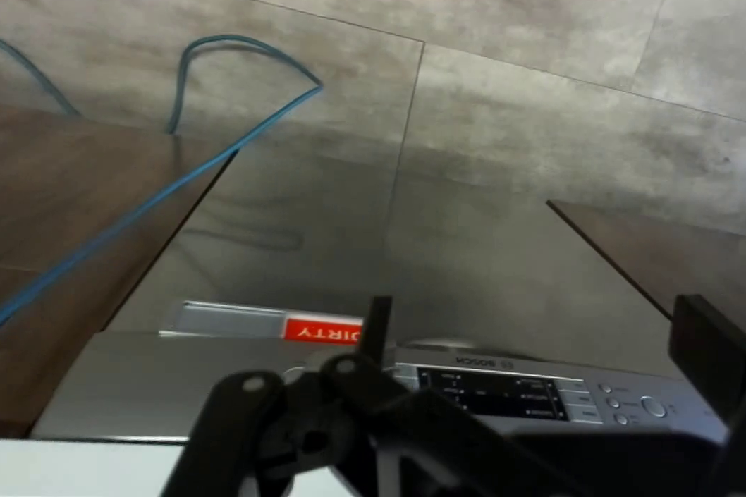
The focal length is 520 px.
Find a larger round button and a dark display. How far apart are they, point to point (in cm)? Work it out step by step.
Larger round button: pixel (653, 406), depth: about 45.0 cm
Dark display: pixel (490, 393), depth: about 41.6 cm
Offset across the image: about 14.6 cm
Depth offset = 45.0 - 41.6 = 3.4 cm
Total distance = sqrt(offset across the image^2 + depth offset^2) = sqrt(14.6^2 + 3.4^2) = 15.0 cm
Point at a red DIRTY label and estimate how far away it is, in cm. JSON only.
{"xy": [305, 330], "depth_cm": 44.6}
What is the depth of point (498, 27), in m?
1.02
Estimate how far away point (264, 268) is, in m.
0.54
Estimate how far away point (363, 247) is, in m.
0.65
